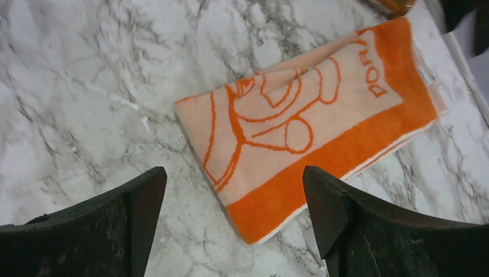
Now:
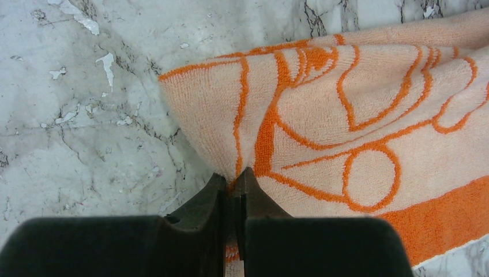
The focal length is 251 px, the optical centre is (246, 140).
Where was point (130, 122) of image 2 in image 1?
[160, 146]
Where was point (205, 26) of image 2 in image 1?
[187, 93]
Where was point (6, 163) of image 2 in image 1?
[104, 181]
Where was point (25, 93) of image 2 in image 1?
[109, 144]
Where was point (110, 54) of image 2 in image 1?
[145, 117]
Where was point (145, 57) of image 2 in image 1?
[162, 114]
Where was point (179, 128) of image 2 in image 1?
[186, 144]
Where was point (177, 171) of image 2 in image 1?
[190, 167]
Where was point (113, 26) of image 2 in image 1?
[144, 104]
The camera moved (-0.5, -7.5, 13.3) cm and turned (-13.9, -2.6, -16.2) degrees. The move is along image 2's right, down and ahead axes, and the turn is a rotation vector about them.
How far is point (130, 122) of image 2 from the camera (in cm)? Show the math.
In image 1: (160, 146)
Lens distortion: small
Corrected for the turn = (160, 146) rotated by (13.9, 2.6, 16.2) degrees = (180, 62)
Shift in y = 62 - 122 = -60 px
Pixels from centre = 62 - 140 = -78 px
Depth = (focal length * move down - pixels from centre * move ahead) / shift = (251 * (-7.5) - (-78) * 13.3) / (-60) = (-1882.5 - (-1037.4)) / (-60) = -845.1 / (-60) = 14.1 cm
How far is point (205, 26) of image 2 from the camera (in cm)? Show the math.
In image 1: (187, 93)
Lens distortion: small
Corrected for the turn = (187, 93) rotated by (13.9, 2.6, 16.2) degrees = (220, 12)
Shift in x = 220 - 205 = 15 px
Pixels from centre = 220 - 246 = -26 px
Depth = (focal length * move right - pixels from centre * move ahead) / shift = (251 * (-0.5) - (-26) * 13.3) / 15 = (-125.5 - (-345.8)) / 15 = 220.3 / 15 = 14.7 cm
